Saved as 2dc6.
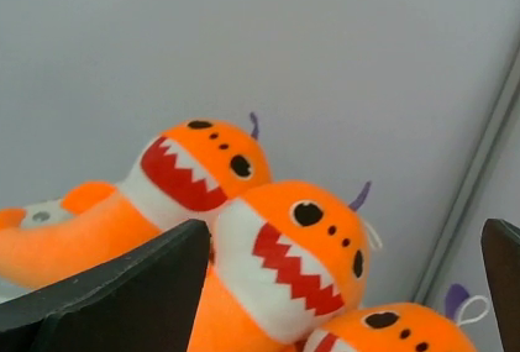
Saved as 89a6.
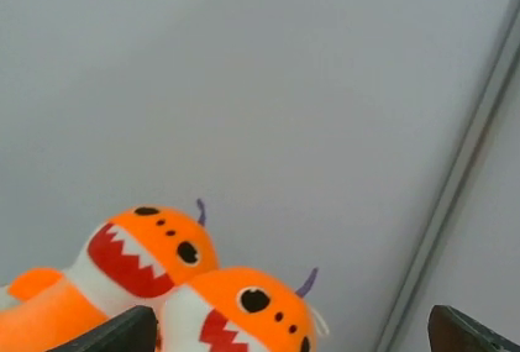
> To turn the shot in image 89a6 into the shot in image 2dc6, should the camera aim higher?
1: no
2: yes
1
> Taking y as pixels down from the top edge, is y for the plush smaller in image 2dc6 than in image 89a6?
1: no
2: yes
2
